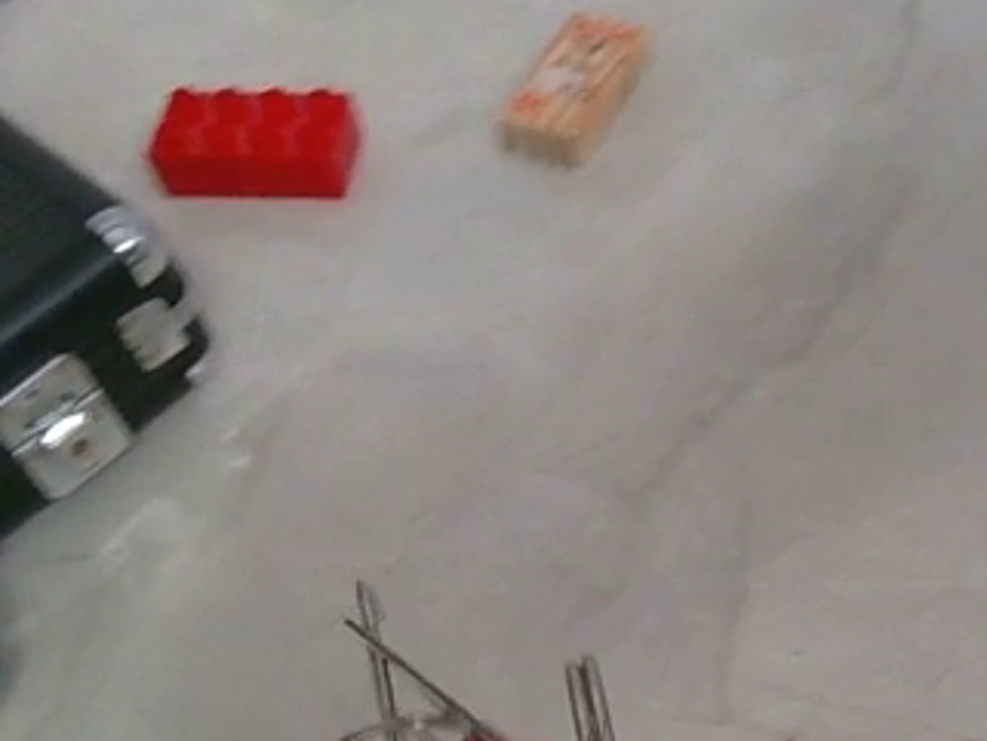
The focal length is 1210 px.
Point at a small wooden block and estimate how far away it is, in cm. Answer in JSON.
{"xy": [594, 59], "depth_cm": 41.3}
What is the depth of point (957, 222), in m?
0.39
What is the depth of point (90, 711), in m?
0.31
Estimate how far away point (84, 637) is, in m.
0.32
